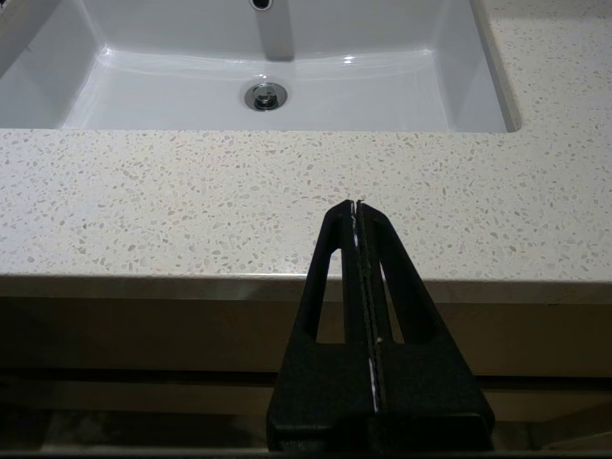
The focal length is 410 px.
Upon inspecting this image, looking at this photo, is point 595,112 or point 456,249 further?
point 595,112

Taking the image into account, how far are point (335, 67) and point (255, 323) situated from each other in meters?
0.37

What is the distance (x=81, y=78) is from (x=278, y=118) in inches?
9.96

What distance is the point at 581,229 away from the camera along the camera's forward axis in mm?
230

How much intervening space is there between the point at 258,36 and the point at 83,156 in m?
0.32

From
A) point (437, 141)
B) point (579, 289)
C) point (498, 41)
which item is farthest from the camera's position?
point (498, 41)

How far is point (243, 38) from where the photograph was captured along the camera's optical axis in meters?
0.53

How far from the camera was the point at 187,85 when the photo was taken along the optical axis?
53.3 cm

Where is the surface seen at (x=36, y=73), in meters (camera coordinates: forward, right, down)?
(0.446, -0.286, -0.166)

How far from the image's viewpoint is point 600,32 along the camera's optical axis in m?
0.34

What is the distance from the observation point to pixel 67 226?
247 millimetres

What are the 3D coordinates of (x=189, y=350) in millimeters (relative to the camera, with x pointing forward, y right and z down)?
(338, -94, 99)

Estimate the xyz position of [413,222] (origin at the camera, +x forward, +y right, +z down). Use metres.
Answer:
(0.236, 0.062, -0.004)

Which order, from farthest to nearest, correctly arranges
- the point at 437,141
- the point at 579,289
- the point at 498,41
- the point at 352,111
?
the point at 352,111, the point at 498,41, the point at 437,141, the point at 579,289

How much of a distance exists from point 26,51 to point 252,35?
0.25 metres

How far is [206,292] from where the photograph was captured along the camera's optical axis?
0.23m

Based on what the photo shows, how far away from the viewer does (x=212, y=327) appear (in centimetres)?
30.1

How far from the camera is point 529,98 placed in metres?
0.30

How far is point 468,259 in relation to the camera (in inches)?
8.72

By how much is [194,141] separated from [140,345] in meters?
0.17

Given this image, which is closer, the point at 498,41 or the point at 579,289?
the point at 579,289

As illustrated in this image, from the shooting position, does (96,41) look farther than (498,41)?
Yes
